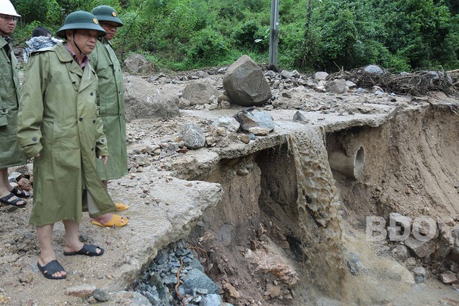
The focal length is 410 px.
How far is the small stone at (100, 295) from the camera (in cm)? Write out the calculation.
Opposite edges: (92, 295), (109, 295)
True size ~ 10.3 cm
Size in pixels = 109 - 92 = 17 px
Distance = focal length * true size / size in pixels = 410 * 10.3 / 17 = 248.4 cm
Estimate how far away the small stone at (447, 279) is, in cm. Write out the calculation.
Opposite edges: (440, 280), (458, 279)
True size ~ 29.9 cm
Size in pixels = sqrt((458 - 440)**2 + (280 - 279)**2) = 18 px
Distance = focal length * true size / size in pixels = 410 * 29.9 / 18 = 681.1 cm
